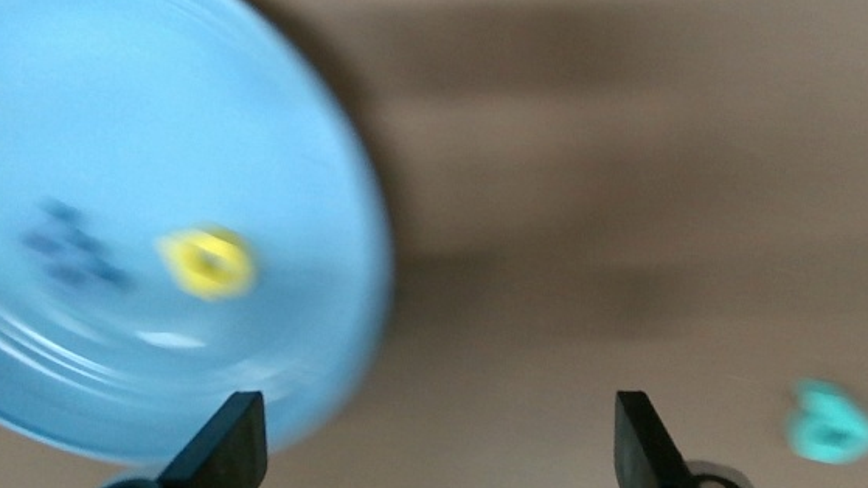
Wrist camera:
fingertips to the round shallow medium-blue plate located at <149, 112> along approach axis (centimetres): 4
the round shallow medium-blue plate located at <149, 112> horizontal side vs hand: left
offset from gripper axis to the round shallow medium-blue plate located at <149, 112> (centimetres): left by 10, up by 8
